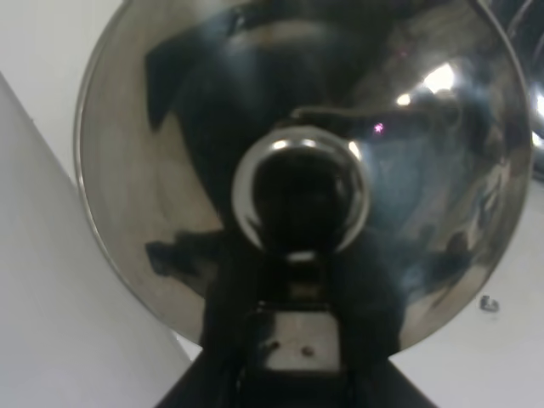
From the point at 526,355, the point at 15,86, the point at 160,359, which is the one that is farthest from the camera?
the point at 160,359

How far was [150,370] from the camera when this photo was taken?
1.236ft

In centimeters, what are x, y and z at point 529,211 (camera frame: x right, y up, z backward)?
(10.7, -0.1, -21.9)

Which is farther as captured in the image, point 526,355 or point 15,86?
point 15,86

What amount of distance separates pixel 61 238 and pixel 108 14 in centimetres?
16.6

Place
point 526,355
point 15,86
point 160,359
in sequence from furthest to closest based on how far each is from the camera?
point 160,359 → point 15,86 → point 526,355

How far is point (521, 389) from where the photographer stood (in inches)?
10.32

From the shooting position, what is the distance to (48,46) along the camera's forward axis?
0.288 meters

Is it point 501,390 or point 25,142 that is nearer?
point 501,390

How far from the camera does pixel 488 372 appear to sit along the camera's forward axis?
0.873 feet

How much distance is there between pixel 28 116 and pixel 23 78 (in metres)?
0.041

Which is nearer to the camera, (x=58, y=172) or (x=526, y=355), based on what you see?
(x=526, y=355)

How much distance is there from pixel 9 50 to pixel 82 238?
13.2 cm

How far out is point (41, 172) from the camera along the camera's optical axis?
0.359m

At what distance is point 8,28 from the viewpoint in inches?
11.58

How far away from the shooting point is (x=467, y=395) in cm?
27.9

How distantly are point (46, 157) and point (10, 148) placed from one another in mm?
23

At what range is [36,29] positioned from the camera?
28.6 cm

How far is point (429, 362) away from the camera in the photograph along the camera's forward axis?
0.916 ft

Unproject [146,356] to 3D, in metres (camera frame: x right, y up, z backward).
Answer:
(-0.094, -0.108, -0.377)

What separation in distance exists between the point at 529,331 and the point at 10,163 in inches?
12.73

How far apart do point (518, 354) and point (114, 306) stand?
0.262 m

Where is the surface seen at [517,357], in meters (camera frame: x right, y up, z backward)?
(0.117, -0.073, -0.254)
